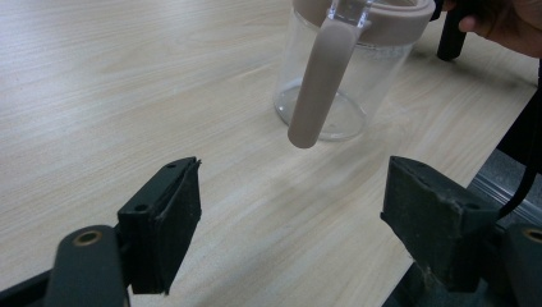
What does the tan handle measure across? Report lengths in inches. Just the number.
Answer: 0.7
